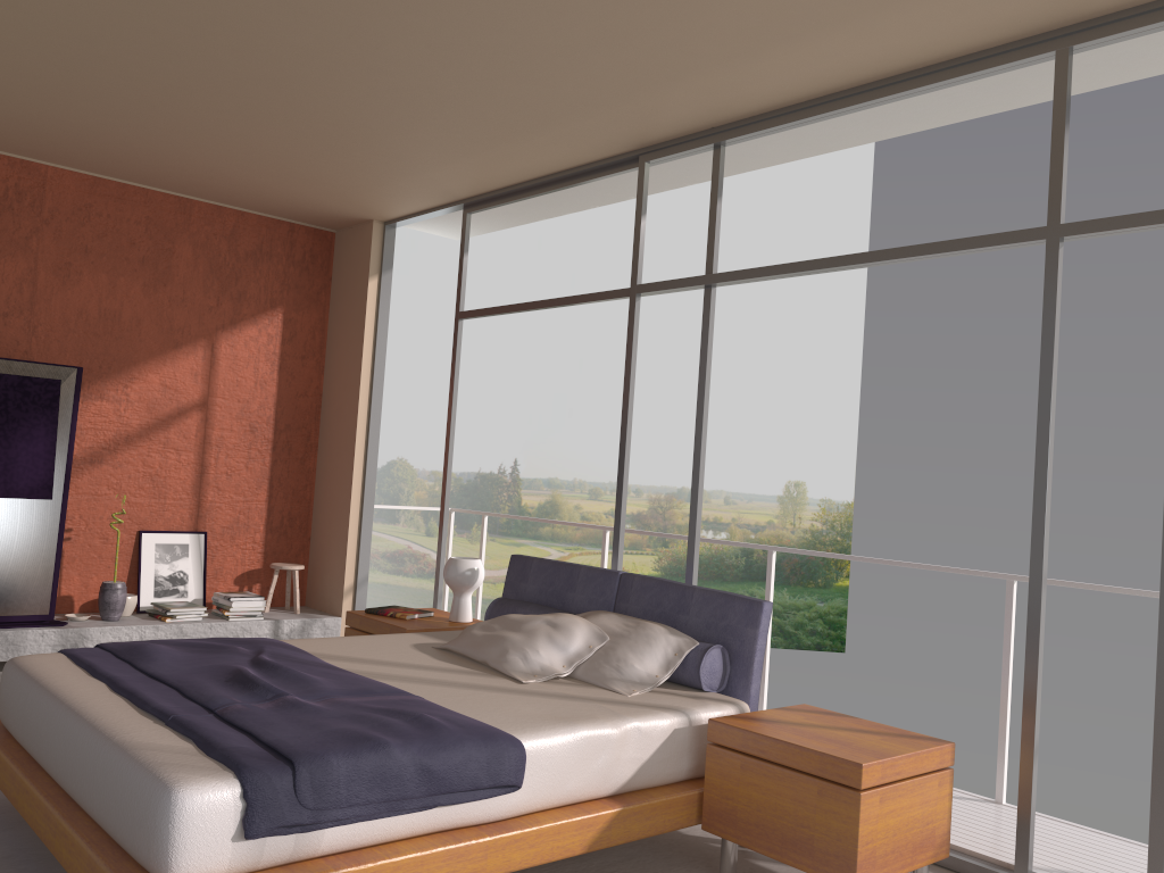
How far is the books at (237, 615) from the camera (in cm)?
692.5
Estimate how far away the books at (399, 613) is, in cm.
552.7
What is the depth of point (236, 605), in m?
6.915
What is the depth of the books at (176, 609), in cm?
668.3
